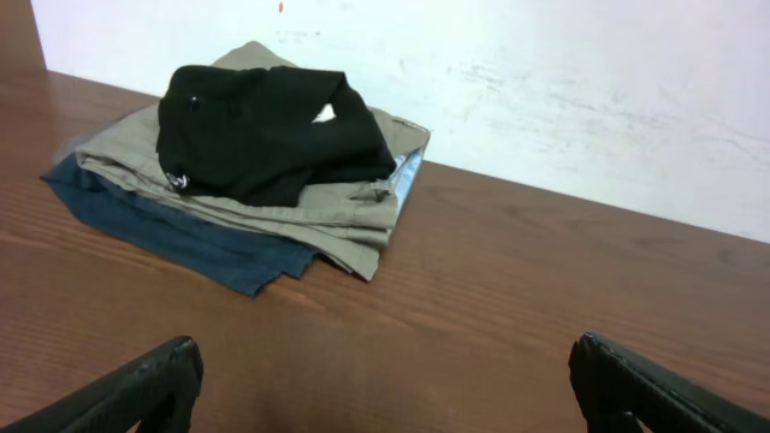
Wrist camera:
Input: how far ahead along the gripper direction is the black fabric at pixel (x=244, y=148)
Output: Around 0.255 m.
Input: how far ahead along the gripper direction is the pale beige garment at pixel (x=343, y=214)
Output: Around 0.232 m.
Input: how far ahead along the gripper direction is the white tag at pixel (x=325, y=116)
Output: Around 0.348 m.
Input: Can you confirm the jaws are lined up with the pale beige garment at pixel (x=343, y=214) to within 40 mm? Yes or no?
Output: No.
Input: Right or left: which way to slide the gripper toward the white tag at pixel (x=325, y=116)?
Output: Left.
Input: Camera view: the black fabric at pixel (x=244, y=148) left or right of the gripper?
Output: Left.
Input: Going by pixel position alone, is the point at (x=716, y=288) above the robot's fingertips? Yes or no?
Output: Yes.
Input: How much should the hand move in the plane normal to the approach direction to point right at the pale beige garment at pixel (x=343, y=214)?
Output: Left by 0.038 m, down by 0.074 m.
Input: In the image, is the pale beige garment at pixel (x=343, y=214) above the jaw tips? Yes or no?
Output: Yes.
